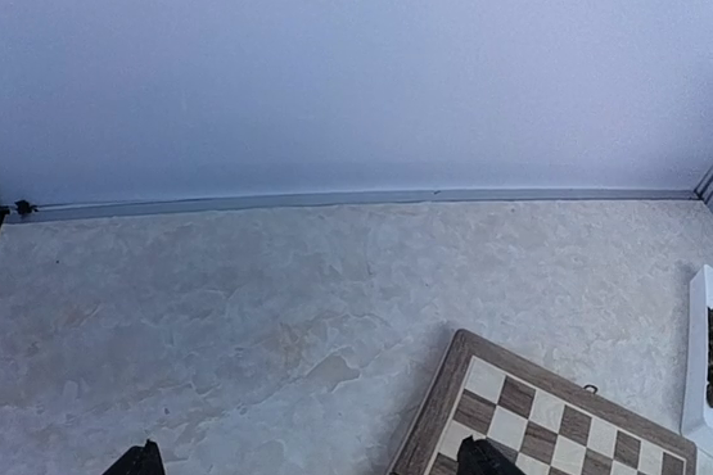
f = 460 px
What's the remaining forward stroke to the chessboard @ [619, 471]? 104 mm
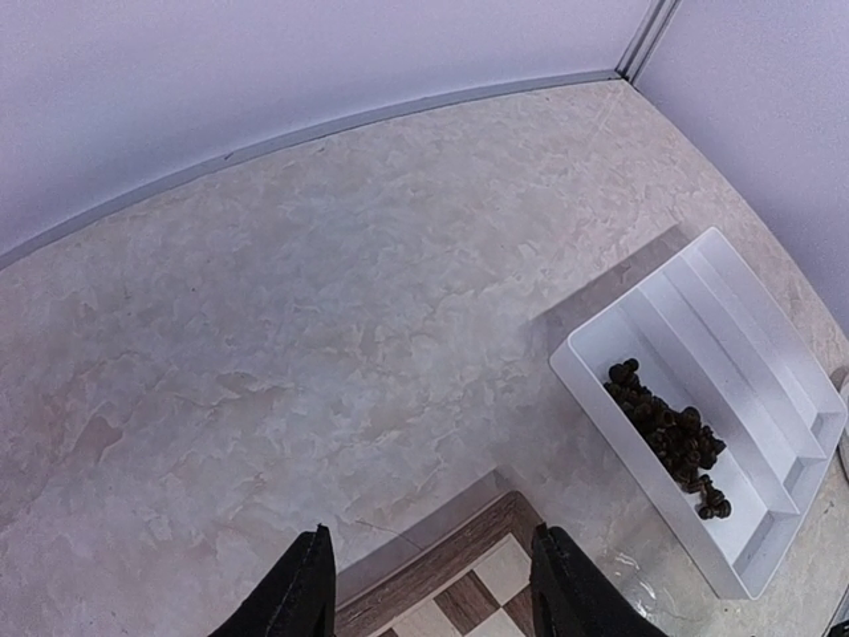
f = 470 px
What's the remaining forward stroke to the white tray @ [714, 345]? 281 mm
